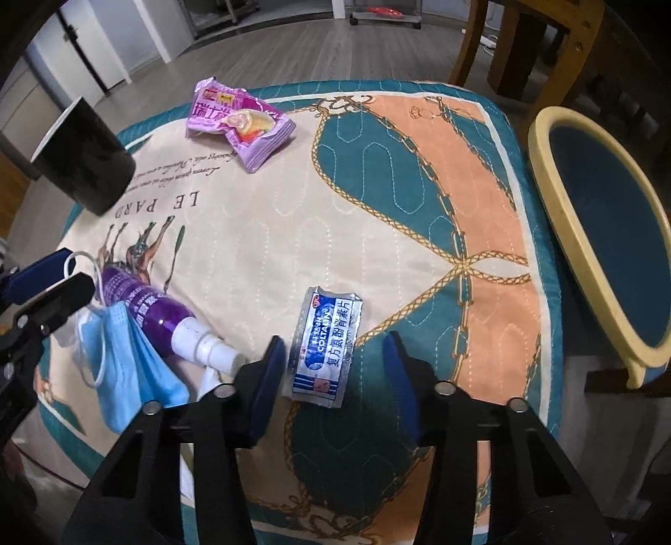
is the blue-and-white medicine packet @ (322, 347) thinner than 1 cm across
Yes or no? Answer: No
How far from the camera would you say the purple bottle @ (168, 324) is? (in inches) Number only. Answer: 4.5
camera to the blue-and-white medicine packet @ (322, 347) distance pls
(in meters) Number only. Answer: 0.120
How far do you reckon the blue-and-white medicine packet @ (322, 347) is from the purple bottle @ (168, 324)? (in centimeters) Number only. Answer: 8.2
